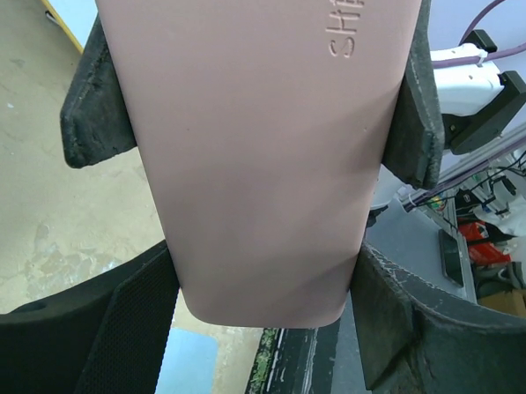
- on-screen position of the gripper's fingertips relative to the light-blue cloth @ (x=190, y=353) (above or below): above
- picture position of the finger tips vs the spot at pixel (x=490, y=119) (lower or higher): lower
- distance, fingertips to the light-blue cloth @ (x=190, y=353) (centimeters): 37.7
